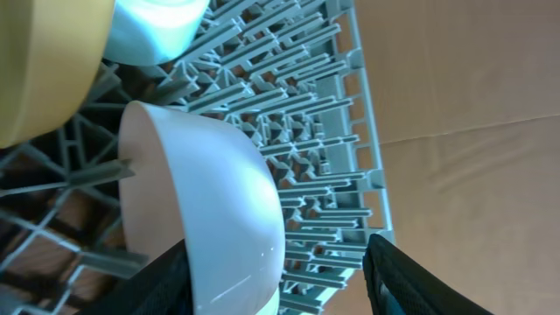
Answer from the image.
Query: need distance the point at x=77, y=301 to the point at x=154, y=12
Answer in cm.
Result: 20.5 centimetres
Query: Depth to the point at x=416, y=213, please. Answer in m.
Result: 0.570 metres
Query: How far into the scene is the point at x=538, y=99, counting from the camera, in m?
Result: 0.442 metres
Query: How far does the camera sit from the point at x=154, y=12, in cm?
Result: 16.8 centimetres
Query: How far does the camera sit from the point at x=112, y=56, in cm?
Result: 18.6 centimetres
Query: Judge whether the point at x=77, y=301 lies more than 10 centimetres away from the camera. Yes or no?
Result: Yes
